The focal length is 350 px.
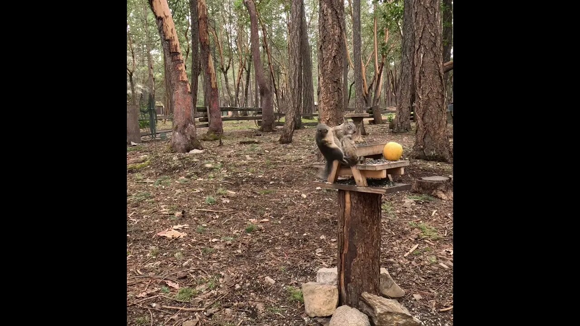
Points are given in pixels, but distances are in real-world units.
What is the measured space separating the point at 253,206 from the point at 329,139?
2610mm

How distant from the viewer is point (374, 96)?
2223 centimetres

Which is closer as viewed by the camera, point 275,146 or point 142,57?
point 275,146

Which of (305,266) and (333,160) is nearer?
(333,160)

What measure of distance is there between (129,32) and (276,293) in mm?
23760

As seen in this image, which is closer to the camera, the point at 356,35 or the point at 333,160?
the point at 333,160

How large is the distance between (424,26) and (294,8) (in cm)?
422

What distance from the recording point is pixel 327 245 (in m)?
3.93

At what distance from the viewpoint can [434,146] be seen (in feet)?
21.9

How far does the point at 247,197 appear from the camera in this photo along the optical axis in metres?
5.23

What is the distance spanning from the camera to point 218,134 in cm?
1102

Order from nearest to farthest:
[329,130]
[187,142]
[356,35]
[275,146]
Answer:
1. [329,130]
2. [187,142]
3. [275,146]
4. [356,35]

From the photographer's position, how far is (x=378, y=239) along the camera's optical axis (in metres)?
2.78

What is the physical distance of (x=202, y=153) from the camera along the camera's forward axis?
24.6 ft

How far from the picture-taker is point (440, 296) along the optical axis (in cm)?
301

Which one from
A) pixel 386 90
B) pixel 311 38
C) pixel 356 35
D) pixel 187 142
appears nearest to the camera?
pixel 187 142

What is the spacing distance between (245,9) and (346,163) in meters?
20.3

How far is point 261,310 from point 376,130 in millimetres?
9841

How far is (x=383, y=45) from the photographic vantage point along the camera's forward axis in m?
12.8

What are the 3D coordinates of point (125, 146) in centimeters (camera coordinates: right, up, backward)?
(-60, 6, -128)

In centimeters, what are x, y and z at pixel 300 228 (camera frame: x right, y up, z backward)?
(12, -80, -428)

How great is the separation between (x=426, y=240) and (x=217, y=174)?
12.2 feet

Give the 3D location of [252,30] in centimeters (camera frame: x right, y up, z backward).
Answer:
(-129, 456, -1209)
